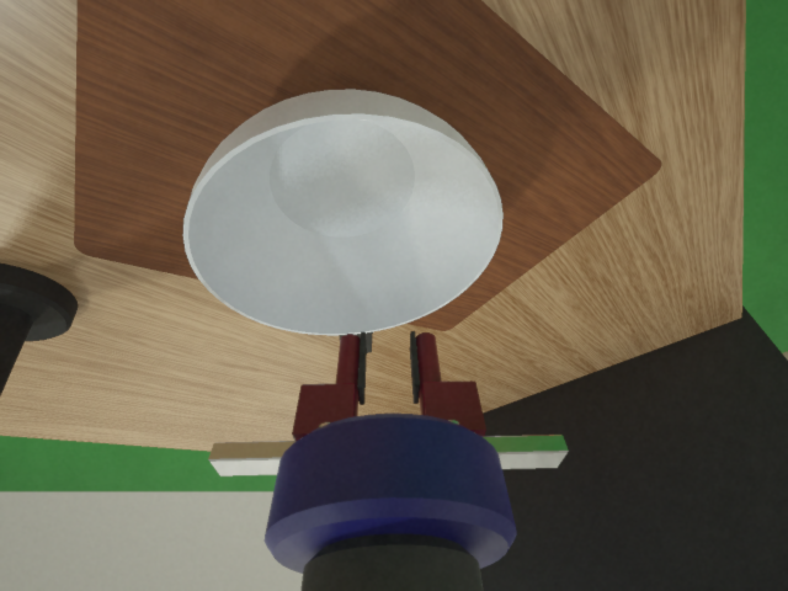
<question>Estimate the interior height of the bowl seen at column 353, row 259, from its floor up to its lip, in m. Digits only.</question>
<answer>0.069</answer>
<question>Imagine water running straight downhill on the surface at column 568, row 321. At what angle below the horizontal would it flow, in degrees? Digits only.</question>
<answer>0</answer>
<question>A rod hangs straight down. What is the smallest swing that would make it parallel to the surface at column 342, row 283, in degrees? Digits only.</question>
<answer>34</answer>
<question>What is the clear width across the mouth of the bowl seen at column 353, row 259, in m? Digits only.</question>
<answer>0.179</answer>
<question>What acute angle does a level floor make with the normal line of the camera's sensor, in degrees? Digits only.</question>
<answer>34</answer>
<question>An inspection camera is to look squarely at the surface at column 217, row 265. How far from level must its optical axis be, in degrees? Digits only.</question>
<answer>11</answer>
